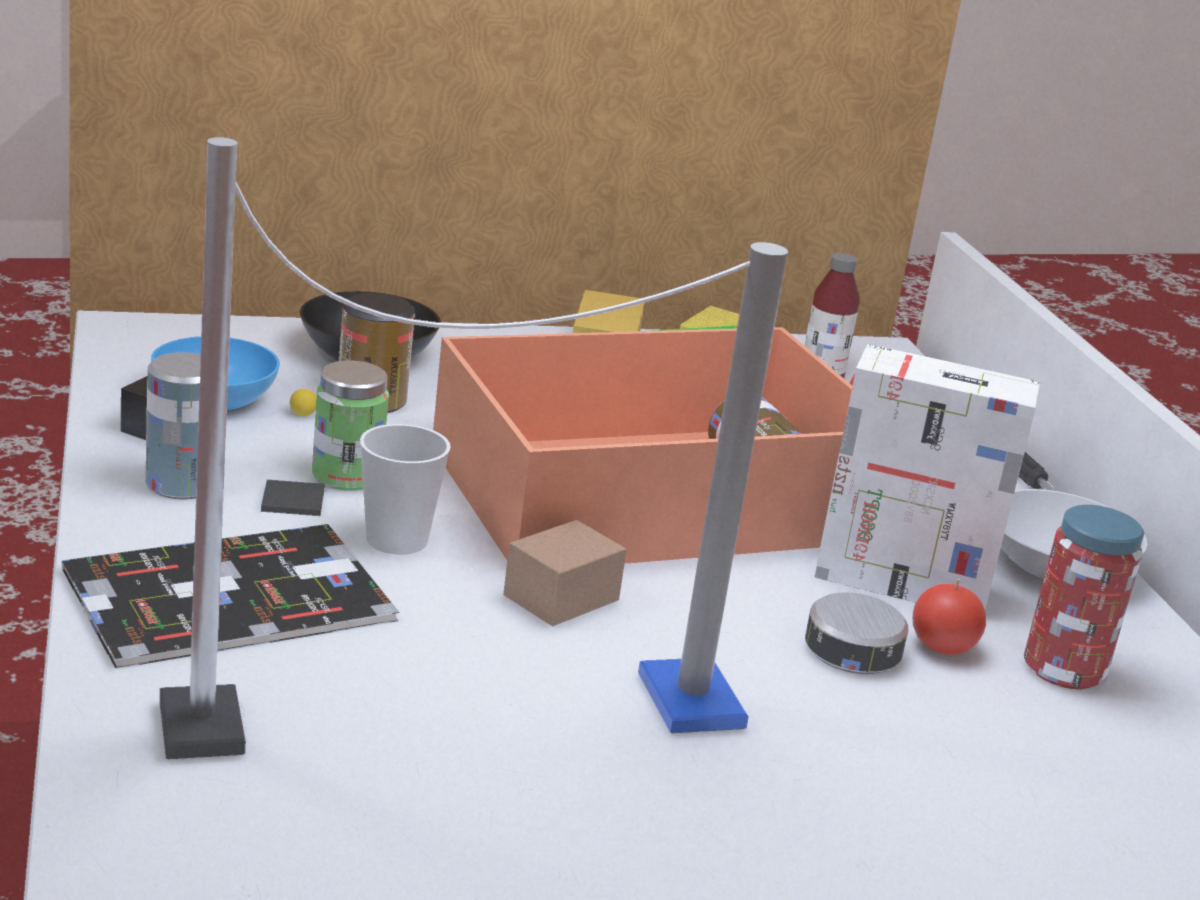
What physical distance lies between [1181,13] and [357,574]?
373.6cm

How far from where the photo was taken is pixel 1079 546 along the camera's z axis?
1475 millimetres

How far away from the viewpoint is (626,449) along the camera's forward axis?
5.156 feet

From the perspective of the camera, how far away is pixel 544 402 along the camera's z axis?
1819mm

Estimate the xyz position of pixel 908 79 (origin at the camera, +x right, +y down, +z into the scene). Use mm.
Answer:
(380, -456, 2187)

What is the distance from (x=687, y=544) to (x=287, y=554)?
36.6cm

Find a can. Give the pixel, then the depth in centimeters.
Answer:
(380,340), 181.4 centimeters

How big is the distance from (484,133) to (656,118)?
20.9 cm

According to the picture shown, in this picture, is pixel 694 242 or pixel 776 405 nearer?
pixel 776 405

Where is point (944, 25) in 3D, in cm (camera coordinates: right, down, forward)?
(42.0, -51.7, 216.6)

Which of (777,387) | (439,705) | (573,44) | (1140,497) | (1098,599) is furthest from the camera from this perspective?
(573,44)

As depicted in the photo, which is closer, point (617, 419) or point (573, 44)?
point (617, 419)

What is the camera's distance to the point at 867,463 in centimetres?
158.9

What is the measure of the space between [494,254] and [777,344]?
0.436m

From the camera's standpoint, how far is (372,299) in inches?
72.67

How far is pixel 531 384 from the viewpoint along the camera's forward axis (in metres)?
1.804

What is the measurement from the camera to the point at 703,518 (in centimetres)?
163.7

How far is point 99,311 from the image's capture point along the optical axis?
6.600 ft
